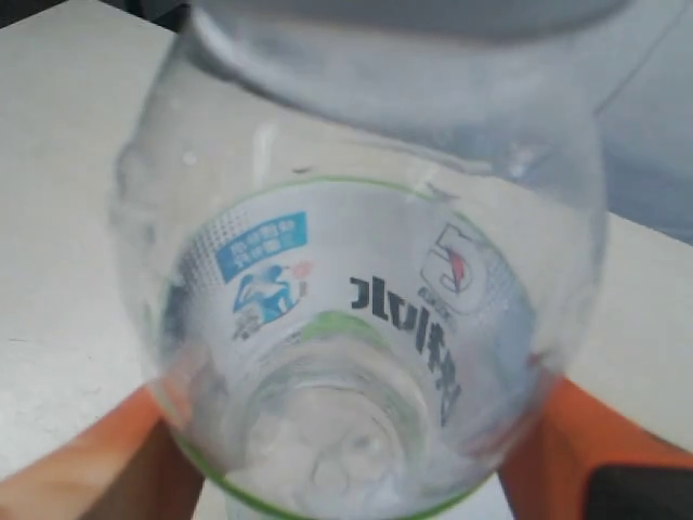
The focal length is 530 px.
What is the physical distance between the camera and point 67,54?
2.081 ft

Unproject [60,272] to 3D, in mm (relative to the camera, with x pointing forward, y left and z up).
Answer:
(404, 214, -26)

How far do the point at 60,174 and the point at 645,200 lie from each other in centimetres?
51.7

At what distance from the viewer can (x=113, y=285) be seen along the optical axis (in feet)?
1.295

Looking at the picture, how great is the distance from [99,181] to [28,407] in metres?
0.215

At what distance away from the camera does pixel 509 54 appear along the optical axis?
0.438m

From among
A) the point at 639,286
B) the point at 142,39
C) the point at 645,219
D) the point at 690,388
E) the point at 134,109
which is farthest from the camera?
the point at 142,39

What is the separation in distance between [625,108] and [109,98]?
0.495 meters

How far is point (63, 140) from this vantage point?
51.9cm

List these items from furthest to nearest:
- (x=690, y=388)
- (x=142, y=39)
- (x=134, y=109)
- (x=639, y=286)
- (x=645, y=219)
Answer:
1. (x=142, y=39)
2. (x=134, y=109)
3. (x=645, y=219)
4. (x=639, y=286)
5. (x=690, y=388)

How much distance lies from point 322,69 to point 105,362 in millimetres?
260

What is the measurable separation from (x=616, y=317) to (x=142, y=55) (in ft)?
1.852

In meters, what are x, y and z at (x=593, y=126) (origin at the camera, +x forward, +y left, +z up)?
(0.460, -0.213, 0.096)

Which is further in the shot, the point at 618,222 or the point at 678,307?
the point at 618,222

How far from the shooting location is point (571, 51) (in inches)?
17.02

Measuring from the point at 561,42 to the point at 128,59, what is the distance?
469mm

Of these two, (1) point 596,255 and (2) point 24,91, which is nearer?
(1) point 596,255

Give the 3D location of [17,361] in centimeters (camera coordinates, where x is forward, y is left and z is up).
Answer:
(35.2, 21.4, -8.0)

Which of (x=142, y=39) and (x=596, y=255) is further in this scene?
(x=142, y=39)

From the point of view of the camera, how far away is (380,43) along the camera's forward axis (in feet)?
1.390

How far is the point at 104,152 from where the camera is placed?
505mm

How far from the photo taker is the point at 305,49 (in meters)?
0.421

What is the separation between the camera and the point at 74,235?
43.1 cm
